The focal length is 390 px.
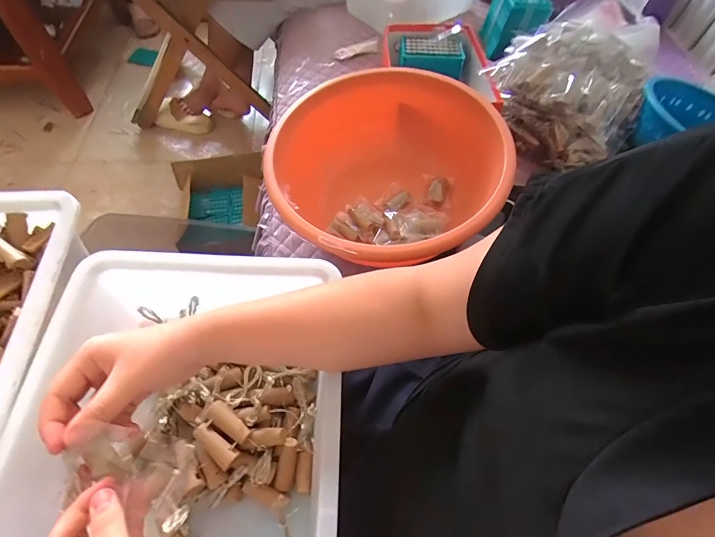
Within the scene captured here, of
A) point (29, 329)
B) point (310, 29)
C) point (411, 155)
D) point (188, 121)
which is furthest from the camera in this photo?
point (188, 121)

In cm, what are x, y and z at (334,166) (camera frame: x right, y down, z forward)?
(-4.6, -20.1, 75.9)

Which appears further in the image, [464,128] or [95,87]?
[95,87]

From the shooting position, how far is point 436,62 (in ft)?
2.805

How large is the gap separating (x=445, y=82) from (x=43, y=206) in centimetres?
58.7

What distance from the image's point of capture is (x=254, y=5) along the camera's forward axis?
1029 millimetres

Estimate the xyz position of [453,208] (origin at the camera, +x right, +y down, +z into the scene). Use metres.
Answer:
(0.177, -0.110, 0.708)

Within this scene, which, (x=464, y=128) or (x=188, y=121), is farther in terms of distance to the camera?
(x=188, y=121)

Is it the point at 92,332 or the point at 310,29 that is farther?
the point at 310,29

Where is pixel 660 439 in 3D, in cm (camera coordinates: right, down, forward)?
(13.0, 7.3, 16.5)

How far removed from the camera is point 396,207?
0.681 metres

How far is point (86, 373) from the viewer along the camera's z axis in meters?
0.303

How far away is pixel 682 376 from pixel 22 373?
48.5cm

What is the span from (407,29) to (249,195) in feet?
1.835

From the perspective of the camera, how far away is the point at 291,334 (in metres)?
0.347

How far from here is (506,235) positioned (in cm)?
26.4

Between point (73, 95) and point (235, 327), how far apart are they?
59.75 inches

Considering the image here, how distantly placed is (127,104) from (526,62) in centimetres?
136.6

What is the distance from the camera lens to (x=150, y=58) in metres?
1.584

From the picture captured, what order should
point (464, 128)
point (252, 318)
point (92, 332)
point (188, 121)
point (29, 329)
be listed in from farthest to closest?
1. point (188, 121)
2. point (464, 128)
3. point (92, 332)
4. point (29, 329)
5. point (252, 318)

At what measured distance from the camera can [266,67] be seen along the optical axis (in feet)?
5.202

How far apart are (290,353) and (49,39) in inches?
58.97

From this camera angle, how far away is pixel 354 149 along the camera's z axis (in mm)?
734
